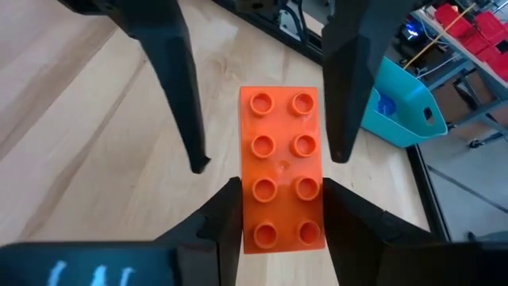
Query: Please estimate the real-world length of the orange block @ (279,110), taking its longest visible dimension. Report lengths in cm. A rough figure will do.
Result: 6 cm
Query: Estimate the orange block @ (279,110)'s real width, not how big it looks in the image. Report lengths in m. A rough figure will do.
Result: 0.03 m
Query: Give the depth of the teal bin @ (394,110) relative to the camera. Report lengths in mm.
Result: 525 mm
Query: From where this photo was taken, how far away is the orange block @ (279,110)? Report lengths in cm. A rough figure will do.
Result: 10 cm
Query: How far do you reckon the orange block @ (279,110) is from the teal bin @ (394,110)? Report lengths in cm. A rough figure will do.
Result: 51 cm
